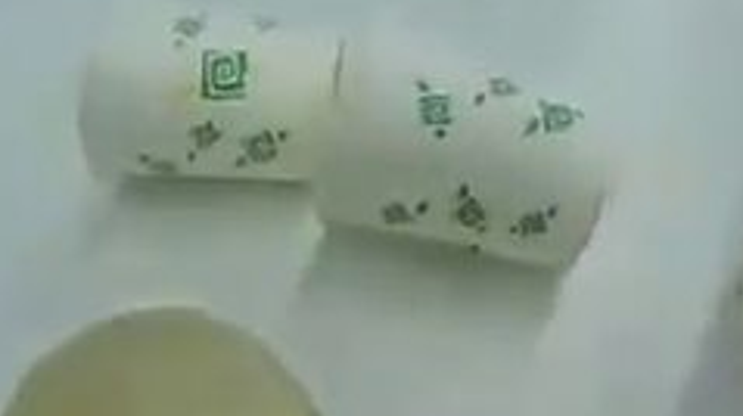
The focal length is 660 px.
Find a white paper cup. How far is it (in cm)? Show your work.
Pixel: (446, 153)
Edge pixels: (332, 127), (607, 182)
Apparent size = √((607 - 332)² + (182 - 127)²) = 280 px
Actual size ≈ 8.3 cm
Depth = focal length · actual size / apparent size = 660 · 8.3 / 280 = 19.6 cm
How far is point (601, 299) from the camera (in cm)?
20.7
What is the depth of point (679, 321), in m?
0.20
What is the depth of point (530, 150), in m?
0.18
